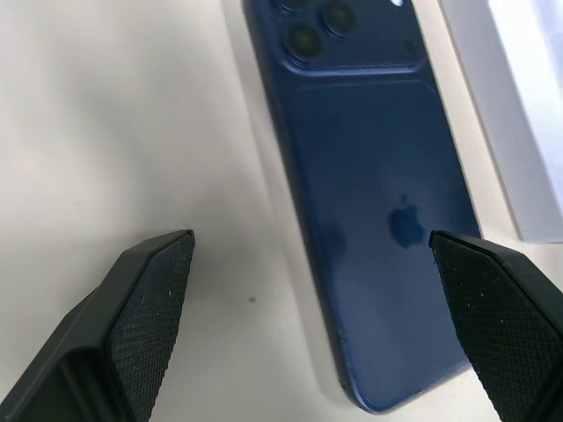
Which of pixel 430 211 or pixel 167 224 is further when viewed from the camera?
pixel 430 211

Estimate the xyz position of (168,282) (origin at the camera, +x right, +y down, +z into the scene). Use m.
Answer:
(-0.026, 0.016, 0.079)

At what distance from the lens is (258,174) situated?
4.51 inches

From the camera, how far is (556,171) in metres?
0.156

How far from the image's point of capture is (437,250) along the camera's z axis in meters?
0.097

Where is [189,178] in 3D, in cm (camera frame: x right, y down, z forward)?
(-2.8, -1.0, 10.5)

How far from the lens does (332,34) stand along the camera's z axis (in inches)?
4.97

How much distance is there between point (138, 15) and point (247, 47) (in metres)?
0.036

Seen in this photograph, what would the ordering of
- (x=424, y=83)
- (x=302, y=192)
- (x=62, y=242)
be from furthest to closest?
(x=424, y=83) > (x=302, y=192) > (x=62, y=242)

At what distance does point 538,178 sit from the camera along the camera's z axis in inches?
5.99

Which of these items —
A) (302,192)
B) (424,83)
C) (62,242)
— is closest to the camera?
(62,242)

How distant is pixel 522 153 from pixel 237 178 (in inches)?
5.14

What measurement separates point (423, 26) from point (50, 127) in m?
0.156

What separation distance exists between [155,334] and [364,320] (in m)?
0.068

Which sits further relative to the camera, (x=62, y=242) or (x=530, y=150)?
(x=530, y=150)

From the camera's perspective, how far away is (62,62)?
9.6cm

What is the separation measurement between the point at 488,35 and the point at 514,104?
35 mm

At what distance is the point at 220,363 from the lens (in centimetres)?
9.9

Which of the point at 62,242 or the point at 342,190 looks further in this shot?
the point at 342,190

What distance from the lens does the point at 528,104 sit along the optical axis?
165 millimetres

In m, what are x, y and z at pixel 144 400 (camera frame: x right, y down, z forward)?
(-0.027, 0.037, 0.067)

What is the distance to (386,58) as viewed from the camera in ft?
0.447

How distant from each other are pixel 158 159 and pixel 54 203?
30 mm
